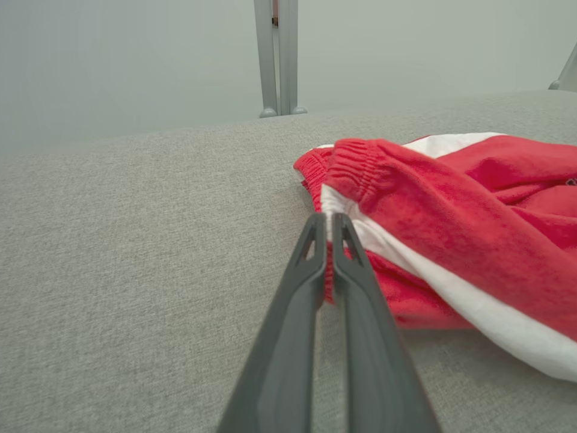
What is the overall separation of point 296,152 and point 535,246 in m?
0.211

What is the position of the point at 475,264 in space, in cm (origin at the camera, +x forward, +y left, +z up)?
(11.0, -7.5, -1.9)

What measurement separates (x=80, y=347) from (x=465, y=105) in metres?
0.472

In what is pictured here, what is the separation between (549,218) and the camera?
0.139 metres

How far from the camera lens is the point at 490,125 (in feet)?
1.064

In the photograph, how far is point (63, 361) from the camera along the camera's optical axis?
0.499 feet

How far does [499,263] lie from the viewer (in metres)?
0.108

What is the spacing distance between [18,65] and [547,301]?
2.413 ft

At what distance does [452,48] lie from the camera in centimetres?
68.1

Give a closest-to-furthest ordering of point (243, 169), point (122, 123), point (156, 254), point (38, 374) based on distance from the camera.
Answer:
point (38, 374), point (156, 254), point (243, 169), point (122, 123)

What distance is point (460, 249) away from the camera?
111 millimetres

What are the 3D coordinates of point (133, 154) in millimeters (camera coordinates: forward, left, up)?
(296, 149, 60)

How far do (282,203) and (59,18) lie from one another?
0.535 metres

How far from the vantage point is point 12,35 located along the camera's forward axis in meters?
0.471

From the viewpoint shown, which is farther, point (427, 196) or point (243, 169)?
point (243, 169)

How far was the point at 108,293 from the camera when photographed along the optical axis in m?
0.178

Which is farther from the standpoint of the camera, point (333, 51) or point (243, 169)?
point (333, 51)

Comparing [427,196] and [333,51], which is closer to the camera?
[427,196]

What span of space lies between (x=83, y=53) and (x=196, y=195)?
472mm

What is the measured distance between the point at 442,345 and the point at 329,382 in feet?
0.211

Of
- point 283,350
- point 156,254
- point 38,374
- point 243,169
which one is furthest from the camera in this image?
point 243,169

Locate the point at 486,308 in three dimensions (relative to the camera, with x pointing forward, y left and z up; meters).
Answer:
(0.110, -0.080, -0.037)

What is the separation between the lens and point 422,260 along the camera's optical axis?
0.115 meters
